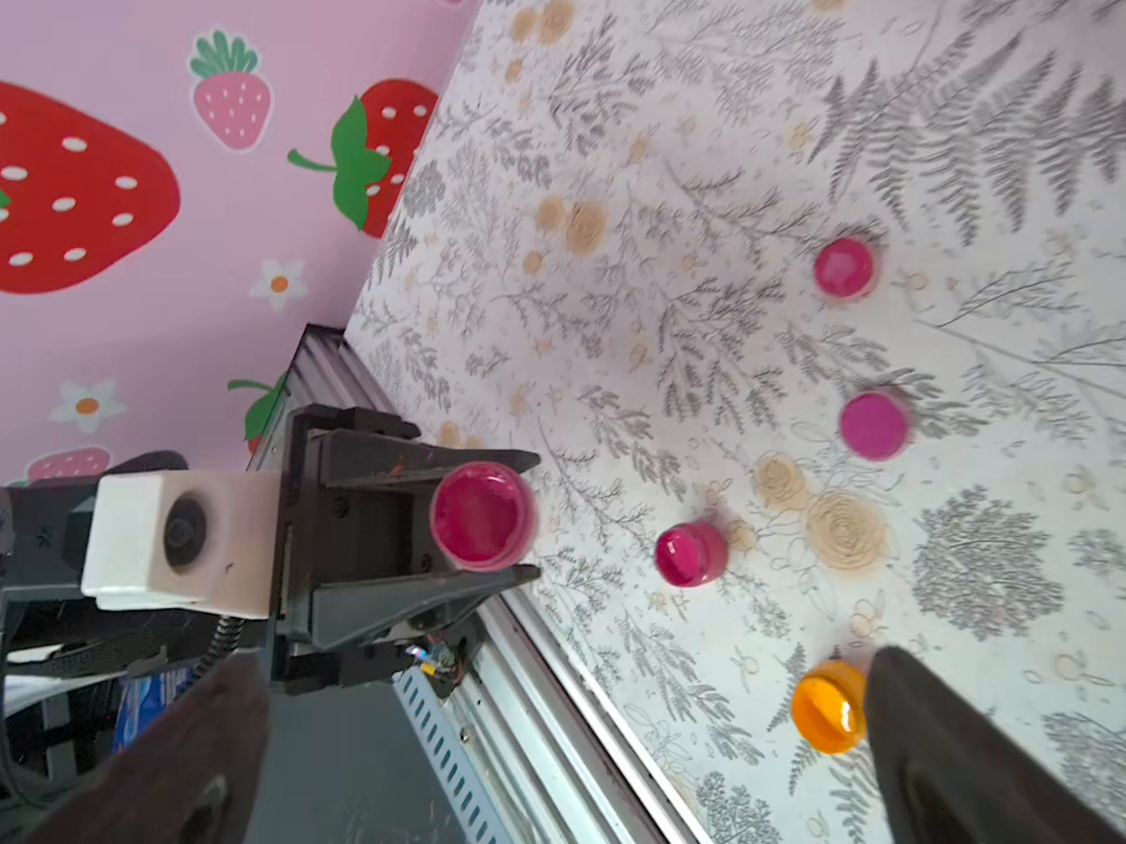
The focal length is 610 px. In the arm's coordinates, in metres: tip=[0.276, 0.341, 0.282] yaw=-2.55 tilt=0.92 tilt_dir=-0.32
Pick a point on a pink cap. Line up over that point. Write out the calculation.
Pink cap: at (876, 417)
Where the gripper would land: (908, 557)
Error right in the picture ≈ -0.007 m
Error up in the picture ≈ 0.064 m
Picture right, in the arm's axes = (cos(yaw), sin(yaw)) = (cos(-2.55), sin(-2.55)) = (-0.830, -0.558)
Picture up, in the arm's axes = (-sin(yaw), cos(yaw)) = (0.558, -0.830)
Move = error right × picture right + error up × picture up = -0.007 × (-0.830, -0.558) + 0.064 × (0.558, -0.830) = (0.042, -0.049) m
Goal = tip + move = (0.276, 0.341) + (0.042, -0.049) = (0.318, 0.292) m
Distance to move = √(0.042² + (-0.049)²) = 0.065 m
Lined up before moving (within 0.02 m)? 0.065 ≥ 0.02, so no
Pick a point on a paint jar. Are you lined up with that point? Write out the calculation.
Paint jar: at (485, 504)
Where the gripper would land: (908, 557)
Error right in the picture ≈ -0.078 m
Error up in the picture ≈ 0.025 m
Picture right, in the arm's axes = (cos(yaw), sin(yaw)) = (cos(-2.55), sin(-2.55)) = (-0.830, -0.558)
Picture up, in the arm's axes = (-sin(yaw), cos(yaw)) = (0.558, -0.830)
Move = error right × picture right + error up × picture up = -0.078 × (-0.830, -0.558) + 0.025 × (0.558, -0.830) = (0.079, 0.023) m
Goal = tip + move = (0.276, 0.341) + (0.079, 0.023) = (0.355, 0.364) m
Distance to move = √(0.079² + 0.023²) = 0.082 m
Lined up (within 0.02 m)? 0.082 ≥ 0.02, so no
